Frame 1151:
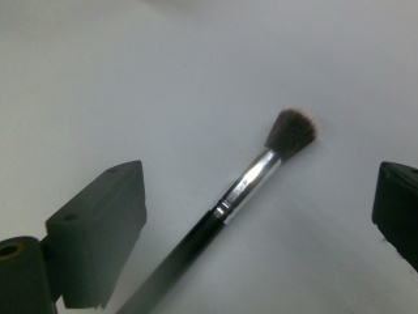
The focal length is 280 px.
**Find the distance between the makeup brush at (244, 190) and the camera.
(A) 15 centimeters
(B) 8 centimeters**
A

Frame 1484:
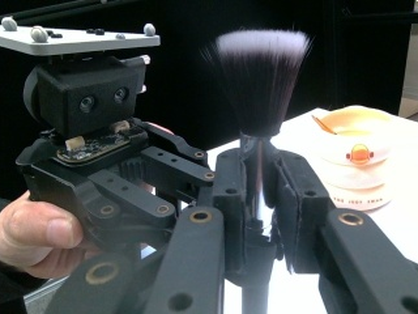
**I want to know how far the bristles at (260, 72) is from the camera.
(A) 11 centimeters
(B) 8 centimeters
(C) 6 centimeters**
B

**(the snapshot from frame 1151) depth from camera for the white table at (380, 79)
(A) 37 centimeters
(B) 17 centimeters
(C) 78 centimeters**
B

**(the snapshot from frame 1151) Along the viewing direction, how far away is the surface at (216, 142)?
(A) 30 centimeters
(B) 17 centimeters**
B

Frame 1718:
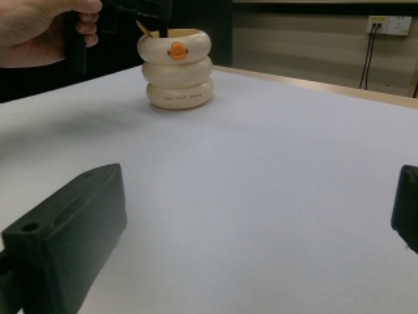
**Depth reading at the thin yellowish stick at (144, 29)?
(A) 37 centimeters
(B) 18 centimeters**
A

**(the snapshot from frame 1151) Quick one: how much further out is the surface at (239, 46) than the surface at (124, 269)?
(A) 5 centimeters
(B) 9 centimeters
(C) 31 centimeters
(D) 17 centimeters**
A

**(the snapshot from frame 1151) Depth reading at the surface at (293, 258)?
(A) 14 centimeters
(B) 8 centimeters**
A

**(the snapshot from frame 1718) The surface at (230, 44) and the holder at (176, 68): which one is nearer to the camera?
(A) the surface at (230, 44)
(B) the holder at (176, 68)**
B

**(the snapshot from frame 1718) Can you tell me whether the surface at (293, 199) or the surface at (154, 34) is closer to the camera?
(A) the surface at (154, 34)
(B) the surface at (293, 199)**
B

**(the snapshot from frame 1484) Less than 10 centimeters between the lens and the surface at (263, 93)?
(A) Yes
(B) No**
A

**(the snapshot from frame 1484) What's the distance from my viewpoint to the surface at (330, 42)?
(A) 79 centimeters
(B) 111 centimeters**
B

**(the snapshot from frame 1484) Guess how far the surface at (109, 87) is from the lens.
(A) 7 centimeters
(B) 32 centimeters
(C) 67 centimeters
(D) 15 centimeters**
D

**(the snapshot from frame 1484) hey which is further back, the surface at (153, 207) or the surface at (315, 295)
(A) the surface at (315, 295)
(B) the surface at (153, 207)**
A

